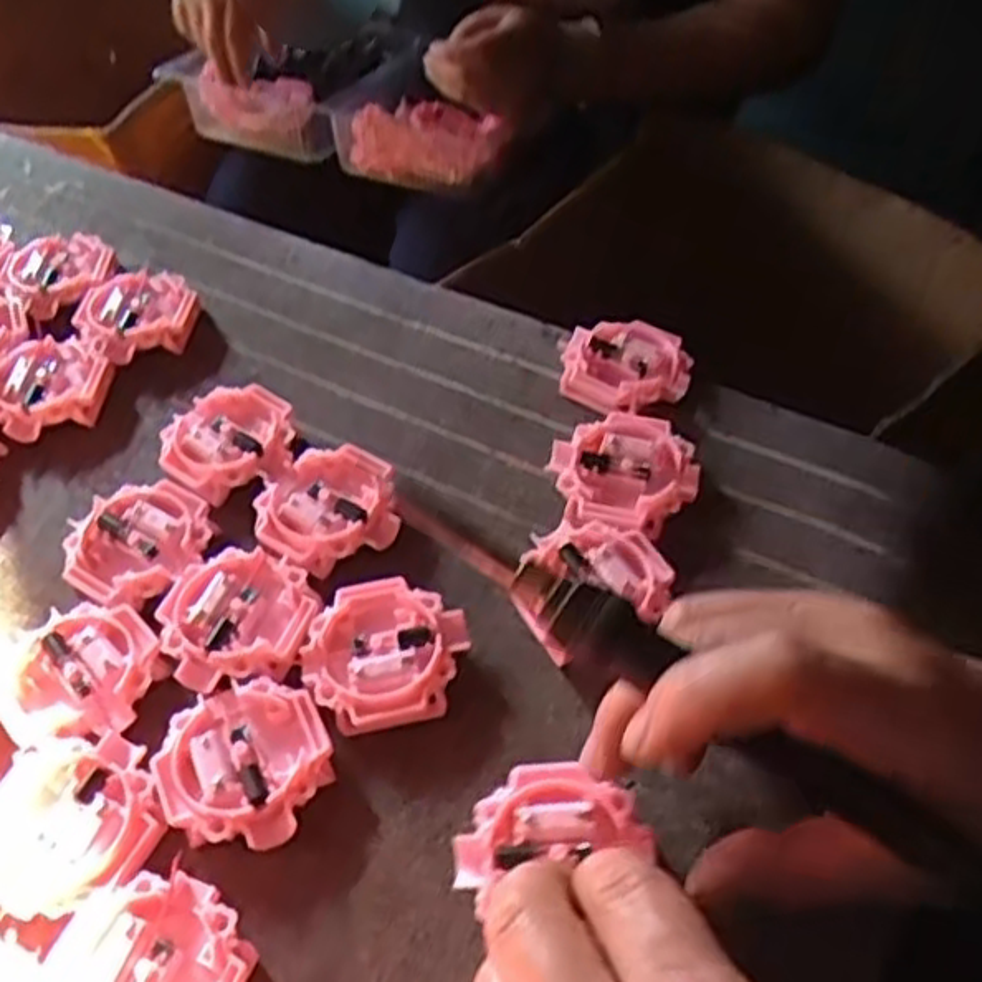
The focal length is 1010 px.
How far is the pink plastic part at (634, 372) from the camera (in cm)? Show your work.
Endpoints: (561, 361), (693, 362)
Physical span ≈ 5.5 cm
Span in the image = √((693 - 561)² + (362 - 361)²) = 132 px
Distance from the camera = focal length · physical span / span in the image = 1010 · 5.5 / 132 = 42.1 cm
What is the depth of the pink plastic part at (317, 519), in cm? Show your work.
Endpoints: (255, 519), (399, 519)
Physical span ≈ 5.5 cm
Span in the image = 399 - 255 = 144 px
Distance from the camera = focal length · physical span / span in the image = 1010 · 5.5 / 144 = 38.6 cm
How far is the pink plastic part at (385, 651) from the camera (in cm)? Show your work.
Endpoints: (300, 649), (469, 649)
Physical span ≈ 5.7 cm
Span in the image = 469 - 300 = 169 px
Distance from the camera = focal length · physical span / span in the image = 1010 · 5.7 / 169 = 34.1 cm
